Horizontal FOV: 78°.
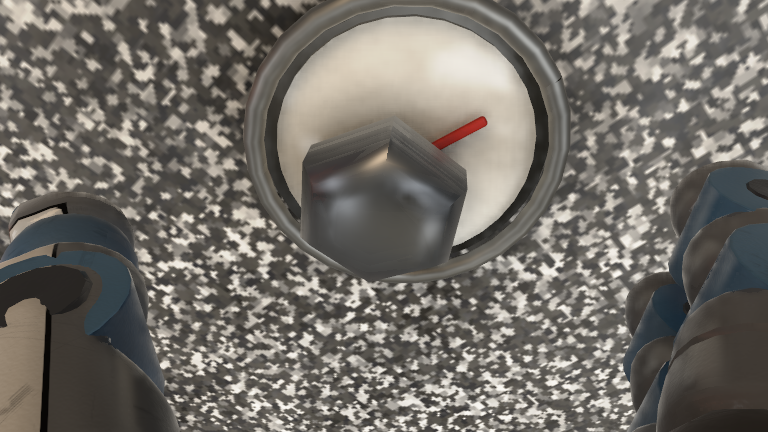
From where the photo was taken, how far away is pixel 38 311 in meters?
0.070

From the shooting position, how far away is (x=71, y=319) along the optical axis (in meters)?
0.070

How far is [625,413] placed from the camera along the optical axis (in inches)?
8.81

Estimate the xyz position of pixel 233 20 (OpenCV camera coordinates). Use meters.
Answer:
(-0.042, -0.054, 0.132)

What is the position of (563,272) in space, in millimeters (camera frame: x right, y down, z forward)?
(67, 21, 179)

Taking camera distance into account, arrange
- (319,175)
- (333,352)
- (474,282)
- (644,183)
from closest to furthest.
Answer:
(319,175) < (644,183) < (474,282) < (333,352)

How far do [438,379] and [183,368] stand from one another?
11.3 cm

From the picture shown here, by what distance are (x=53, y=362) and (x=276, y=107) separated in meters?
0.091

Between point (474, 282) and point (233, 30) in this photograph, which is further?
point (474, 282)

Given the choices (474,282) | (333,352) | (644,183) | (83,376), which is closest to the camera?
(83,376)

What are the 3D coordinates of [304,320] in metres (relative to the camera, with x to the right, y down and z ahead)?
(-0.032, 0.043, 0.194)

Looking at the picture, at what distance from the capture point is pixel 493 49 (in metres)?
0.124

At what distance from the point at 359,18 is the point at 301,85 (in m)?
0.023

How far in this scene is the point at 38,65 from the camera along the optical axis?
0.140 meters

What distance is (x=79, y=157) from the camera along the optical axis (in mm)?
156

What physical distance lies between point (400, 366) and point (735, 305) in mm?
160

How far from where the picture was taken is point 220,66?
13.9 cm

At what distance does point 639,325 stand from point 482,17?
0.269 feet

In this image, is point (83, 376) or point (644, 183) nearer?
point (83, 376)

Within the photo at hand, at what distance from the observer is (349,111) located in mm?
131

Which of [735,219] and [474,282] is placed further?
[474,282]

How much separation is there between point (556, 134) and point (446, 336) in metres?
0.101

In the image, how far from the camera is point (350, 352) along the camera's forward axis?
0.204m
